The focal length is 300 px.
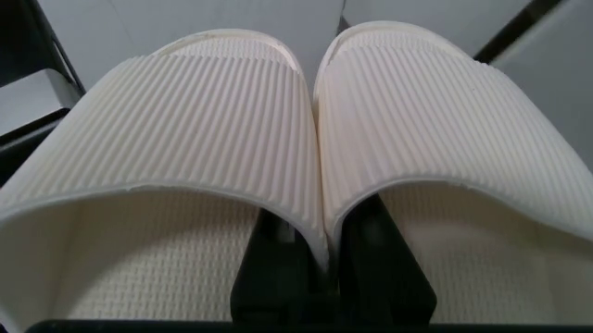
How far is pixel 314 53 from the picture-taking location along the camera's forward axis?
742 mm

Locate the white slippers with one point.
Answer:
[222,120]

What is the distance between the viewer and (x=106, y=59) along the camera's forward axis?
0.764 m
